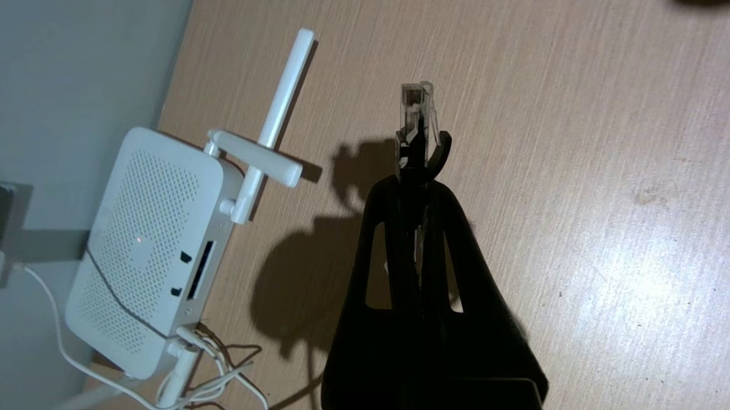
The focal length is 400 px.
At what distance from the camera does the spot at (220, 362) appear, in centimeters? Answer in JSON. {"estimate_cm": 36.0}
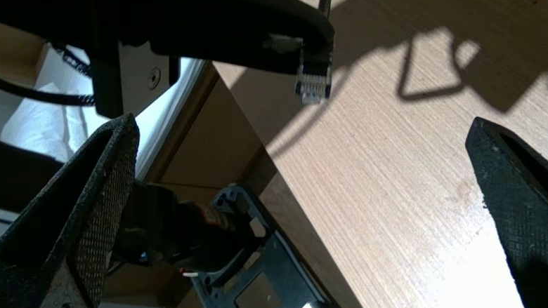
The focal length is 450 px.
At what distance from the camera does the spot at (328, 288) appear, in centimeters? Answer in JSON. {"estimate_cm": 49.9}
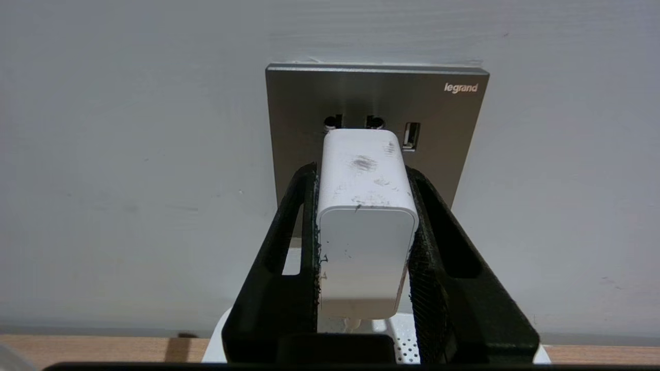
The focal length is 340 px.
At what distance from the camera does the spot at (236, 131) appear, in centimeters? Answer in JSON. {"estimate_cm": 14.8}
